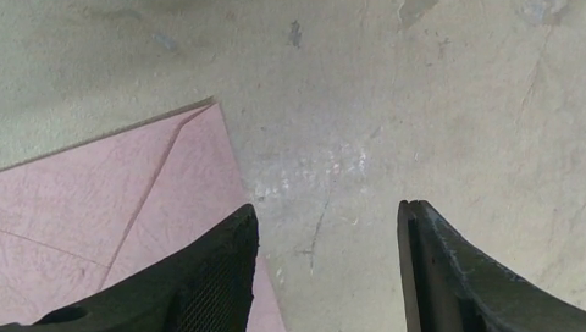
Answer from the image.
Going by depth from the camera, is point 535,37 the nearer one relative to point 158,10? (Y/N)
N.
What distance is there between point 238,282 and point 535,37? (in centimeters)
About 22.9 cm.
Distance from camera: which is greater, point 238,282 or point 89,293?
Point 89,293.
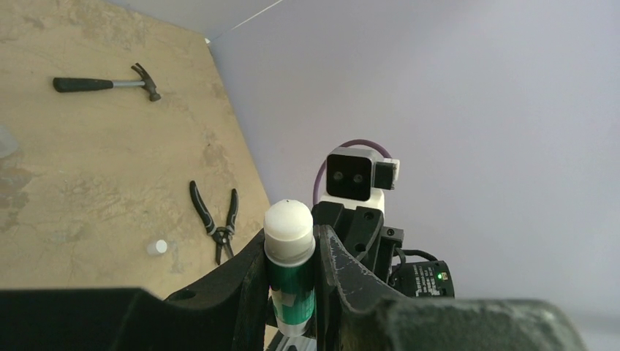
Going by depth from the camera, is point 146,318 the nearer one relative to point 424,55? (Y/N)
Y.
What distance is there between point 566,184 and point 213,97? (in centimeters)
About 79.3 cm.
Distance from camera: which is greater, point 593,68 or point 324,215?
Point 593,68.
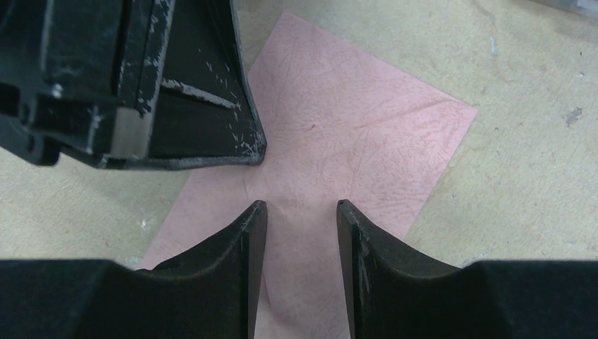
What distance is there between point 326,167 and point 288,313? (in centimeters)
About 7.5 cm.
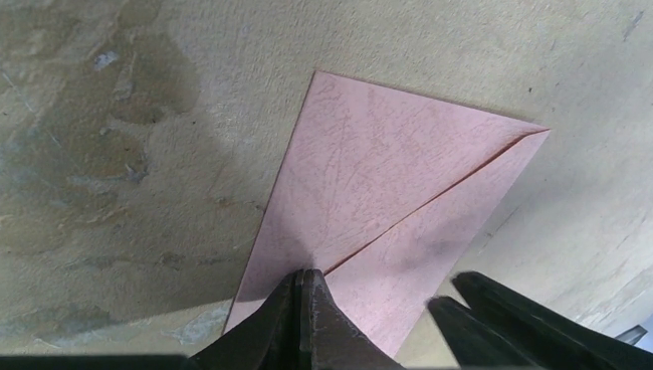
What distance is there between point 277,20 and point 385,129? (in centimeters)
About 4.9 cm.
